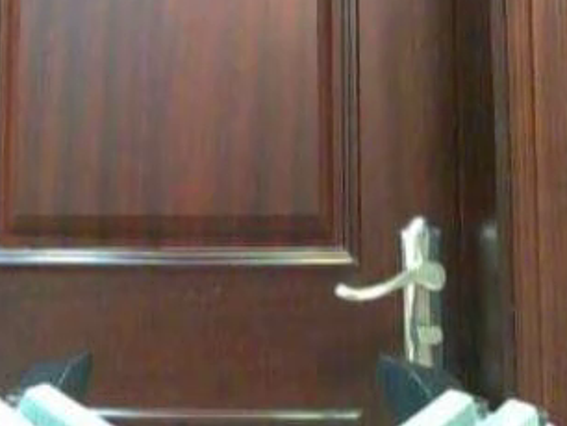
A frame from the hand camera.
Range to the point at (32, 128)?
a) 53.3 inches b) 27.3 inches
b) 27.3 inches

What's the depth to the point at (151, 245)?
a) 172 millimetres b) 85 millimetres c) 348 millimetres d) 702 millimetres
d) 702 millimetres

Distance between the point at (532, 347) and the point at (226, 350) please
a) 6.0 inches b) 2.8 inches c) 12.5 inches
c) 12.5 inches

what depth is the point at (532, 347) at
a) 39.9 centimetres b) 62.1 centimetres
b) 62.1 centimetres

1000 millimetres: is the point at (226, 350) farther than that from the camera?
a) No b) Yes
a) No

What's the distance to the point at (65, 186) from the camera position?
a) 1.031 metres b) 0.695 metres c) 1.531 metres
b) 0.695 metres

